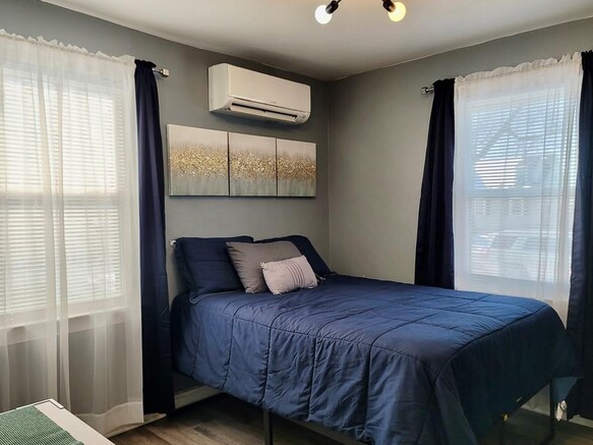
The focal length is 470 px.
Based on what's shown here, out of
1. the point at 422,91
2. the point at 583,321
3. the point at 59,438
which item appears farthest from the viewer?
the point at 422,91

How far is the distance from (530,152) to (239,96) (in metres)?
1.97

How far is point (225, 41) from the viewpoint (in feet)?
10.6

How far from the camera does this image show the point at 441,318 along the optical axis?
2.32m

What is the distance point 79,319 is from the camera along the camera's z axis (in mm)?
2694

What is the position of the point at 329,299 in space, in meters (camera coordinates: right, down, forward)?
(0.20, 0.46, 2.81)

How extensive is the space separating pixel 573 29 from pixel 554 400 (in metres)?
2.22

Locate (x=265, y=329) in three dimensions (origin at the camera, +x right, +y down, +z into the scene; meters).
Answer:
(-0.16, 0.56, 2.46)

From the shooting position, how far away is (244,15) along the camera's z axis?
2774 mm

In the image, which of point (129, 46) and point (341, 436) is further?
point (129, 46)

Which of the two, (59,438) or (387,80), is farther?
(387,80)

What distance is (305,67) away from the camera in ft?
12.6

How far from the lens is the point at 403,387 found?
185cm

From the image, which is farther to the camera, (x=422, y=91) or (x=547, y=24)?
(x=422, y=91)

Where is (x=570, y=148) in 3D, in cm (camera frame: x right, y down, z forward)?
(166, -45, 281)

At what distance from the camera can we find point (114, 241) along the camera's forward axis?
110 inches

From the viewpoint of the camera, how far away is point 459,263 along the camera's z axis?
332 cm

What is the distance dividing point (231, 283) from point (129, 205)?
822mm

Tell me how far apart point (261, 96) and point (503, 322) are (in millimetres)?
2204

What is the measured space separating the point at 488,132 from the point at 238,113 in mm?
1759

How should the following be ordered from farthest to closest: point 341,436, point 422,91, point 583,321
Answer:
1. point 422,91
2. point 583,321
3. point 341,436

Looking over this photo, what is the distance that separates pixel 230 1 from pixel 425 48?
4.96ft

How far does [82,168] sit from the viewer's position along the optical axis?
105 inches
